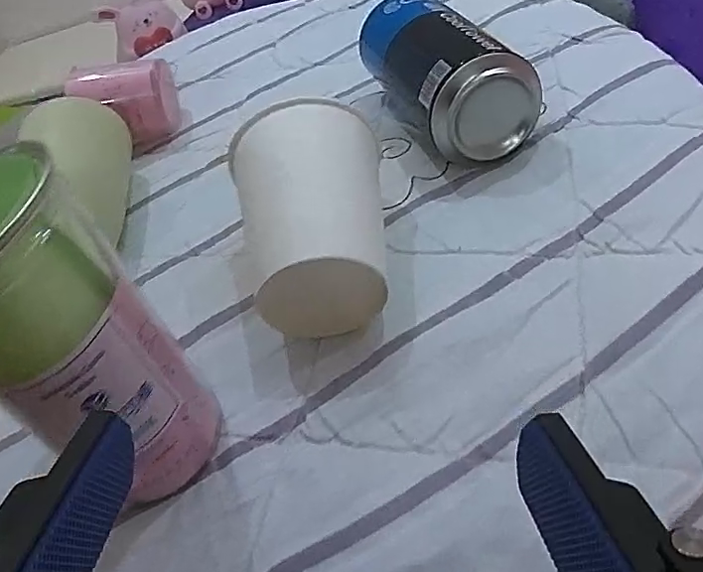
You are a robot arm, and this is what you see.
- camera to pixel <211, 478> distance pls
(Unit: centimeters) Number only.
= 22.2
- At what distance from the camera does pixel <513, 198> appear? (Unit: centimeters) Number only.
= 28.4
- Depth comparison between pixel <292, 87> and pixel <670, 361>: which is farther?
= pixel <292, 87>
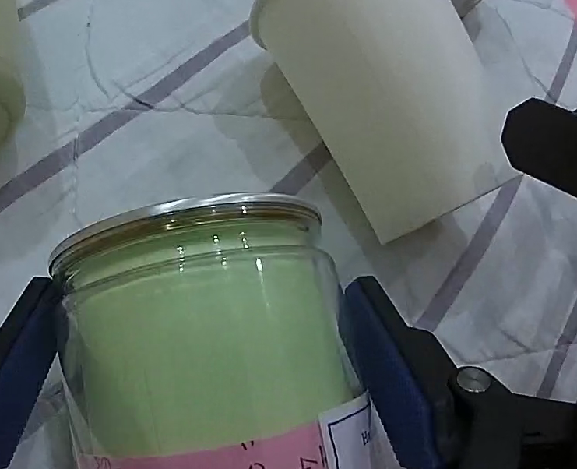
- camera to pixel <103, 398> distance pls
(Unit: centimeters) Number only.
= 8.3
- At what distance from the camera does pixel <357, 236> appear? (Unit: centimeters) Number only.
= 16.4
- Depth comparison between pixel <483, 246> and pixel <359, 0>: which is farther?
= pixel <483, 246>
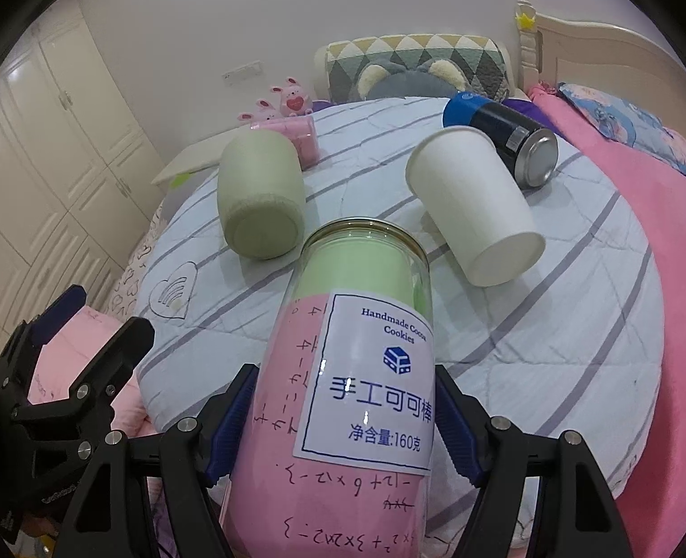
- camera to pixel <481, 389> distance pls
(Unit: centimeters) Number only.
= 12.0
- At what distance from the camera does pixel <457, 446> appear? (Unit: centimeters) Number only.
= 7.1
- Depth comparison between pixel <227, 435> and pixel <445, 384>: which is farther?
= pixel <445, 384>
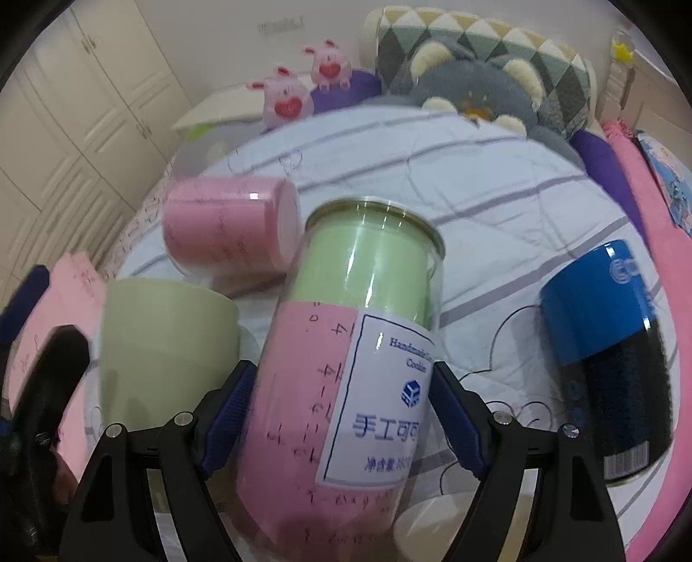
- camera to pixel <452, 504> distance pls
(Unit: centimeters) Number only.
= 9.2
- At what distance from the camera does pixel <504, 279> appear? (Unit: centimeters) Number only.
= 13.5
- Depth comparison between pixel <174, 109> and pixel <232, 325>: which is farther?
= pixel <174, 109>
